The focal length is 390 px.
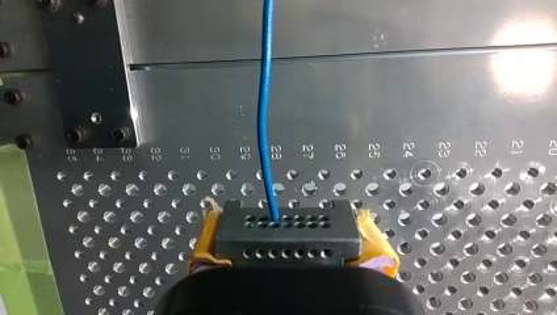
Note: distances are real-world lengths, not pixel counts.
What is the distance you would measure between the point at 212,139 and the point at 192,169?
25 mm

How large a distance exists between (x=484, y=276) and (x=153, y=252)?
22.2 centimetres

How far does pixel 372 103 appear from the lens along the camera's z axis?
0.757ft

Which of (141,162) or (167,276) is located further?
(167,276)

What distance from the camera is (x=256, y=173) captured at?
25.3 cm

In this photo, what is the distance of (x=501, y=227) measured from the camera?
0.24m

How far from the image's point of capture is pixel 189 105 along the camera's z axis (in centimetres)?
24.6

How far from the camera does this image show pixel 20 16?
243 millimetres

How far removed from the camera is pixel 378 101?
0.23 meters

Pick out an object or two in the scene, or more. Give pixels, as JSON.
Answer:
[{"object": "blue cable", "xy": [264, 99]}]

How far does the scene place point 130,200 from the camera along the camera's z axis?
271 millimetres

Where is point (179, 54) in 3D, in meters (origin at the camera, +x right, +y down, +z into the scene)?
(-0.061, -0.068, 0.238)

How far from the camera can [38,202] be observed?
0.28m

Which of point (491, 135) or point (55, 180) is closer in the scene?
point (491, 135)

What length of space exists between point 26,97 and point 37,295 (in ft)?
0.51

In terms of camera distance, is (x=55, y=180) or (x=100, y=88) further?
(x=55, y=180)

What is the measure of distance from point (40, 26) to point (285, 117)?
161 mm

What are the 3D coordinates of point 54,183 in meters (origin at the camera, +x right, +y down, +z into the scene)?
(-0.156, 0.010, 0.275)
